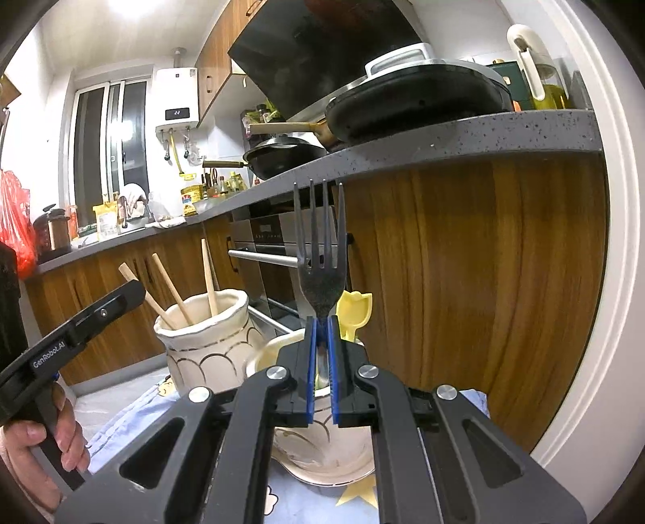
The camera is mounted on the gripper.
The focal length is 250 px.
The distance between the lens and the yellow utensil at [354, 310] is 6.5 in.
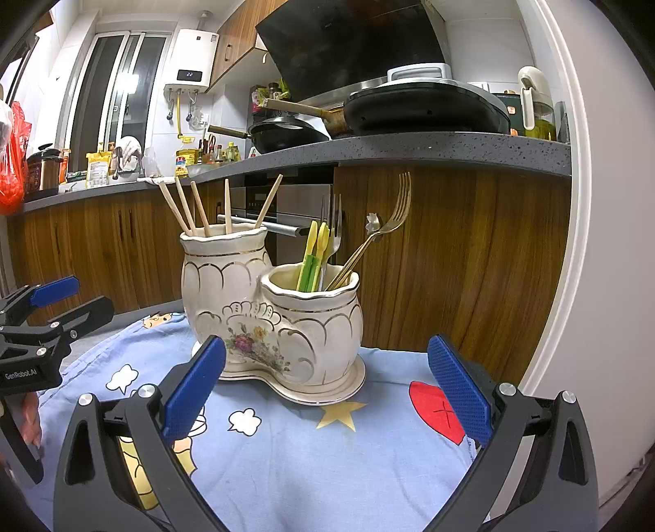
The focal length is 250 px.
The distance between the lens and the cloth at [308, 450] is 6.4 in.
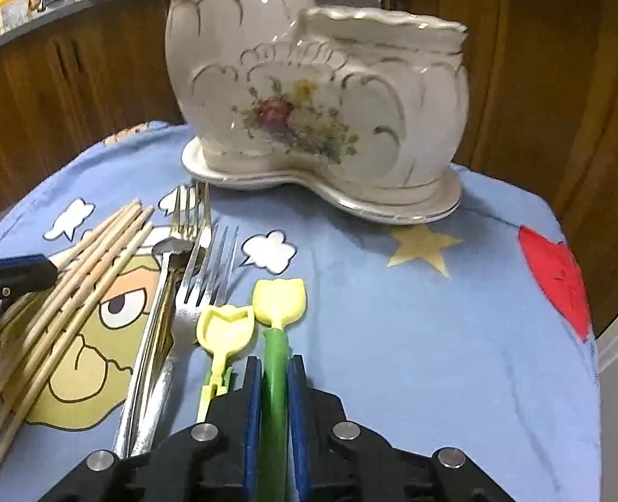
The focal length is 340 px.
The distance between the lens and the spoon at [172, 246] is 6.9 in.
